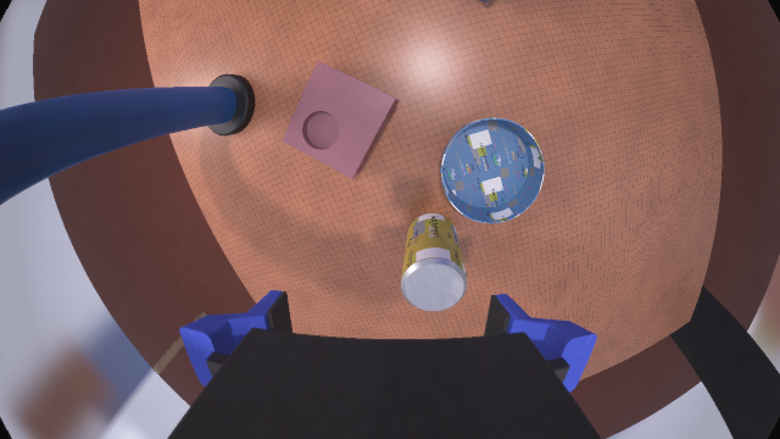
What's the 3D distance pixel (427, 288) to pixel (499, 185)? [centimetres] 16.5cm
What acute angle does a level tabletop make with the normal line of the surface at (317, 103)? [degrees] 90 deg
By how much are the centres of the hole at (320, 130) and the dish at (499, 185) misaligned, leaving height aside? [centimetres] 20.0cm
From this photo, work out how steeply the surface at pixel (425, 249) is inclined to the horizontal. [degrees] 90 deg
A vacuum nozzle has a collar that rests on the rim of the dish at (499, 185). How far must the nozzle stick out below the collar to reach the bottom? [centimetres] 3.9cm
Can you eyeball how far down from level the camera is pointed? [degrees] 66 deg
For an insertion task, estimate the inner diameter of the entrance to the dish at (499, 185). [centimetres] 11.9cm
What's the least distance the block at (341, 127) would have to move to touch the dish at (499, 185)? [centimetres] 7.3cm
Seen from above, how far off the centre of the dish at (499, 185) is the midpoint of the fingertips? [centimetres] 9.5cm
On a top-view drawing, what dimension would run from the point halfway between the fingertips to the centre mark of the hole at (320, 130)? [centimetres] 12.1cm
